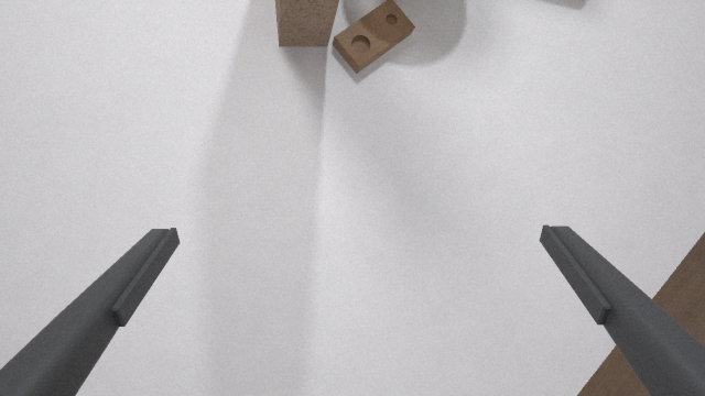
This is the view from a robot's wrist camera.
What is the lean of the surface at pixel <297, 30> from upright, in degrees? 0°
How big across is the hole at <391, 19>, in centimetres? 1cm
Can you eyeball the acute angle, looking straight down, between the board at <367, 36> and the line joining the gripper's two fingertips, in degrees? 40°
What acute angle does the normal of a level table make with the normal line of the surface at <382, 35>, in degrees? 0°
